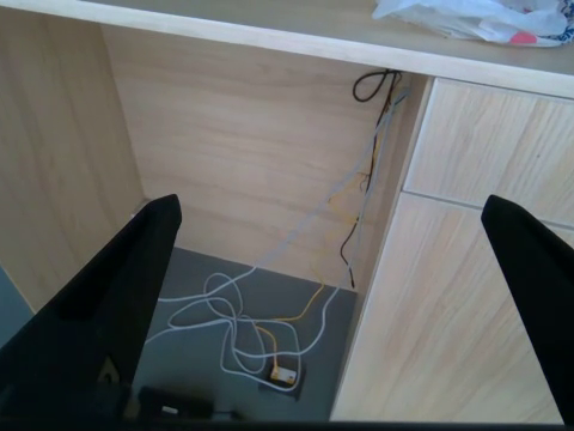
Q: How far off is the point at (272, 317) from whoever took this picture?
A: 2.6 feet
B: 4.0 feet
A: B: 4.0 feet
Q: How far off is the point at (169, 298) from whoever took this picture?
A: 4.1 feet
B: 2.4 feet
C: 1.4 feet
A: A: 4.1 feet
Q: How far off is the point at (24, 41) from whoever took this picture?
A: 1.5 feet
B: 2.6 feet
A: B: 2.6 feet
